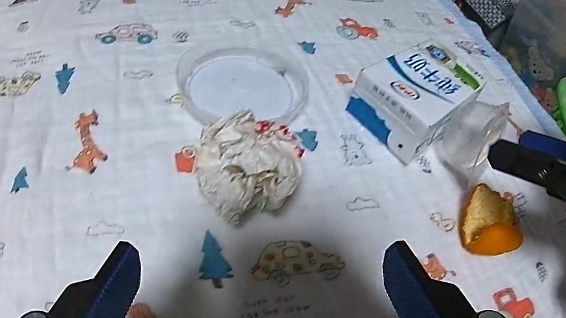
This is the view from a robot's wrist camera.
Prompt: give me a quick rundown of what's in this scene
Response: A white cloth printed with cartoon cars, trees and animals covers the surface. On it are a crumpled paper wad, a shallow round clear dish or lid, a milk carton, a clear plastic piece and what looks like orange peel. Dark gripper parts show along the bottom edge, and another dark gripper-like part reaches in from the right.

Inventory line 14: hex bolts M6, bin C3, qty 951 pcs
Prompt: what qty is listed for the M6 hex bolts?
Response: 951 pcs

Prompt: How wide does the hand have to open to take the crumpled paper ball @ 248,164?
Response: Approximately 5.6 cm.

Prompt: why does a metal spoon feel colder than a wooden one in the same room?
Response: Metal conducts heat away from your hand faster than wood does.

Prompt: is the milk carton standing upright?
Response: No, it's on its side.

